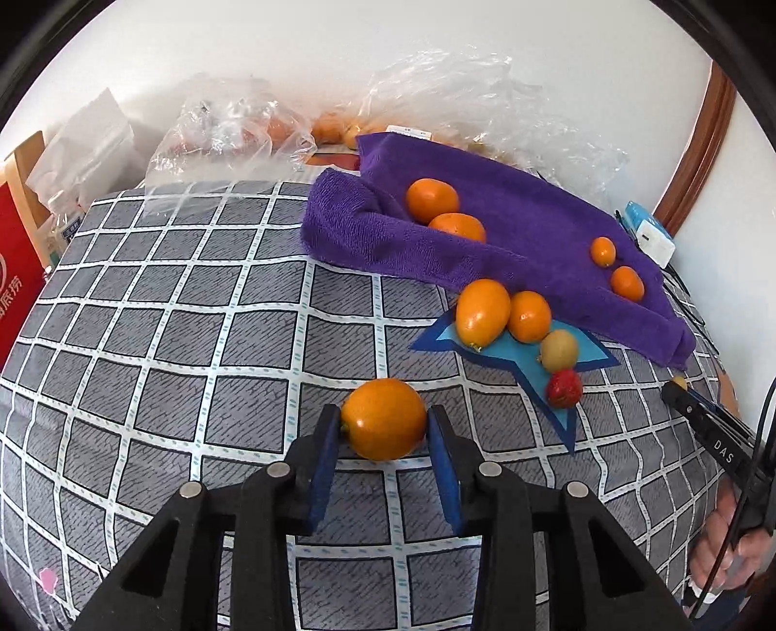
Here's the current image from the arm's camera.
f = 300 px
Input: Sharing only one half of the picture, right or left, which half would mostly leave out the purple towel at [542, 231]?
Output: left
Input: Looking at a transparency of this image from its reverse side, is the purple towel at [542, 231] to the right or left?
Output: left
